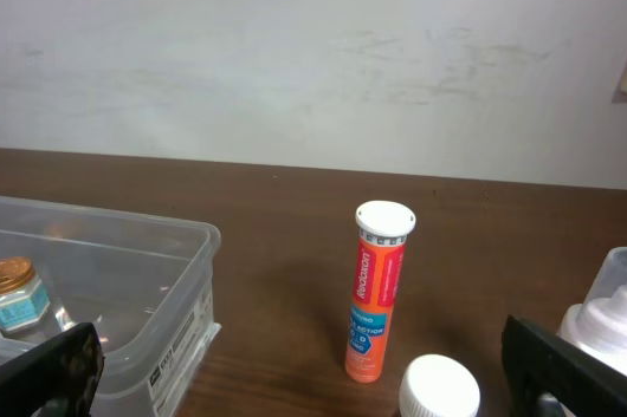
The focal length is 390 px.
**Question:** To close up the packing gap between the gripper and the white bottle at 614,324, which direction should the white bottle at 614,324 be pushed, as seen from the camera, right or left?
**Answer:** left

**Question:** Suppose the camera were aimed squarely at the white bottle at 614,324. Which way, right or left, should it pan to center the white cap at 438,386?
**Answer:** left

